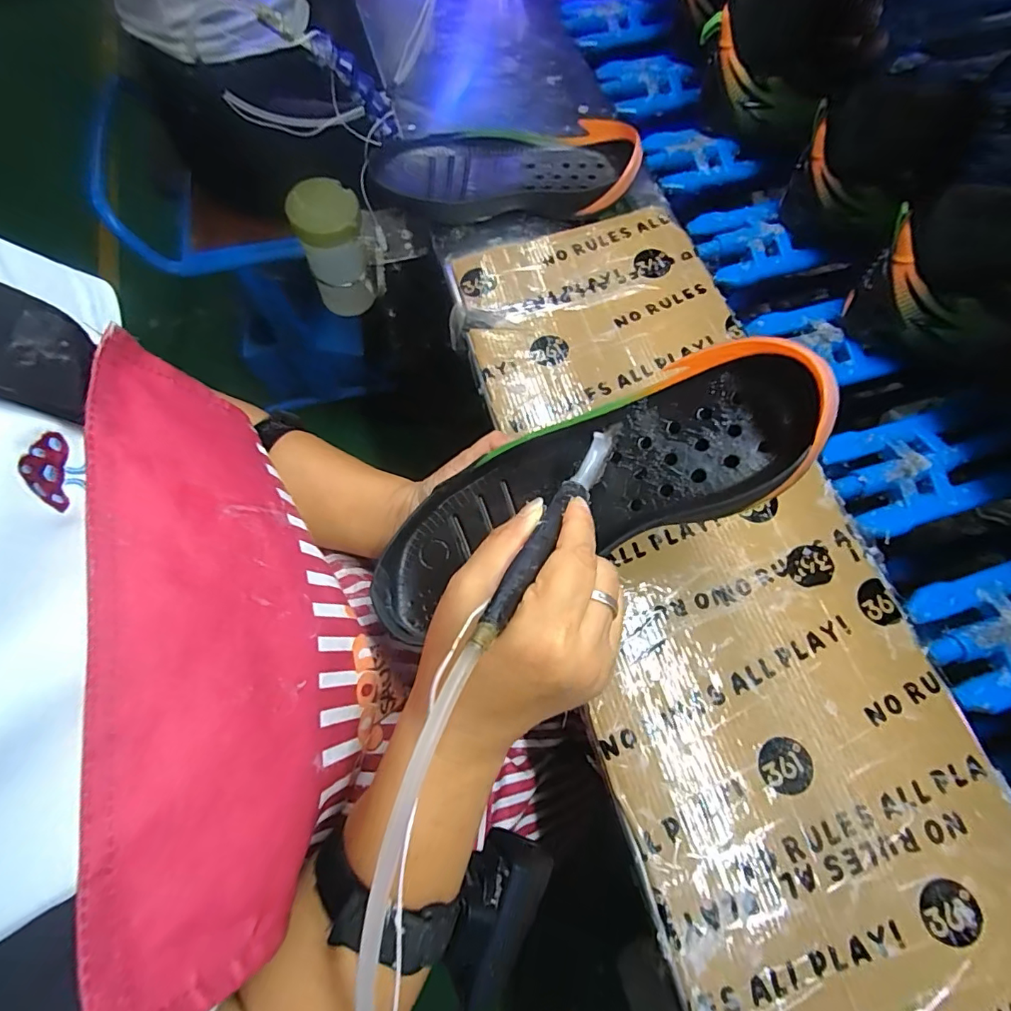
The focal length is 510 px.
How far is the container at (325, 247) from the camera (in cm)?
59.2
